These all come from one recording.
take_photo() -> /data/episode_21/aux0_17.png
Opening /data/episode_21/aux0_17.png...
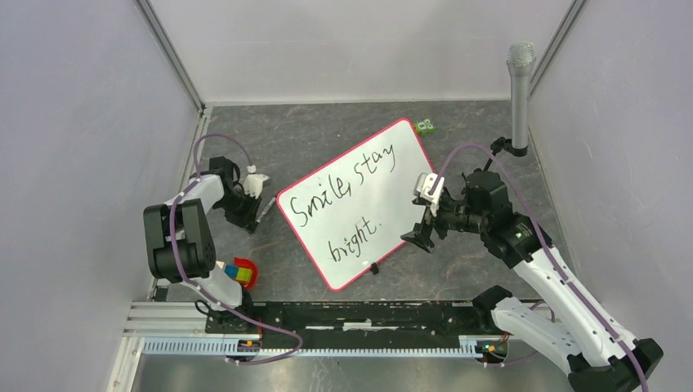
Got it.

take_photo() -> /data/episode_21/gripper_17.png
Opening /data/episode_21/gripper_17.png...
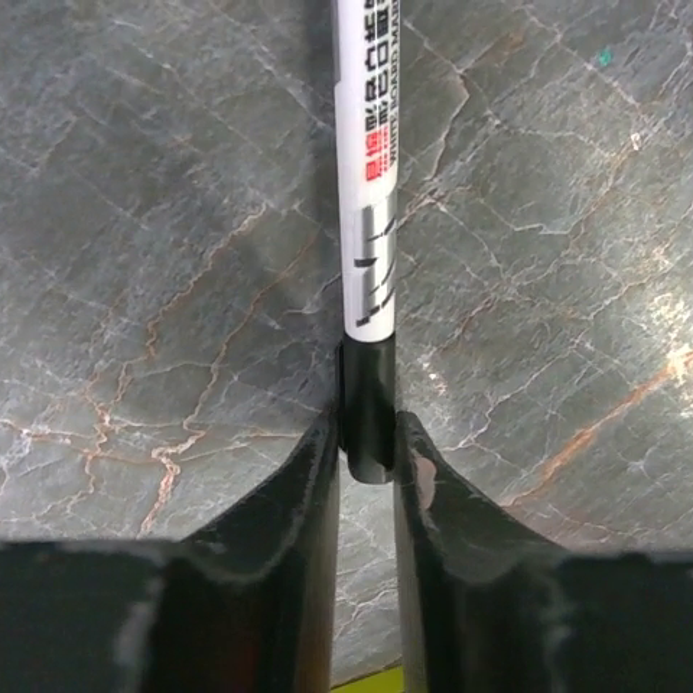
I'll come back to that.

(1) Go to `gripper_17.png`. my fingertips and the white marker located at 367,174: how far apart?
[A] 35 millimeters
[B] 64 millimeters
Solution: [B] 64 millimeters
